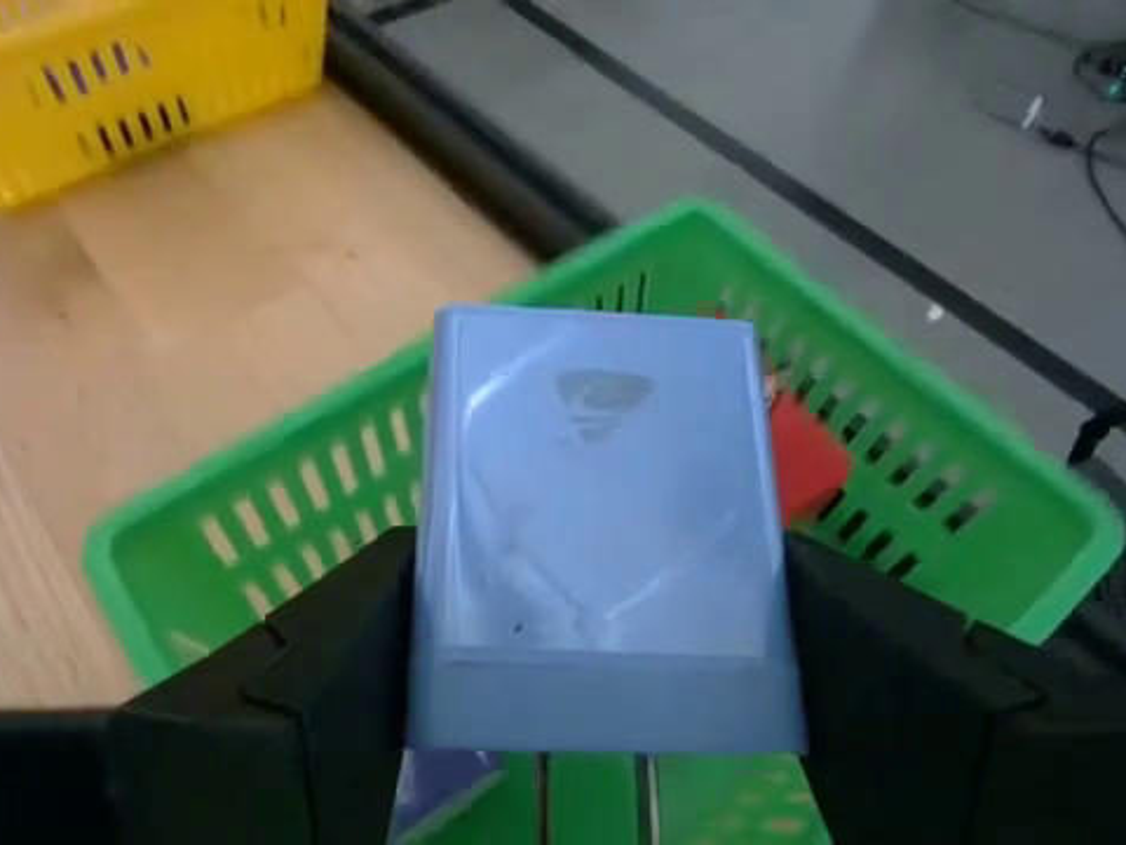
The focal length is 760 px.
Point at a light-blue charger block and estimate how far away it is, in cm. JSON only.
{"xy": [599, 644], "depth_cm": 8.0}
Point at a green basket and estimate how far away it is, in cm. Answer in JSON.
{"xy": [960, 512], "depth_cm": 14.9}
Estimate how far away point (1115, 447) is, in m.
1.15
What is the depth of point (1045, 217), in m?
1.52
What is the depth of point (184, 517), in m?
0.13
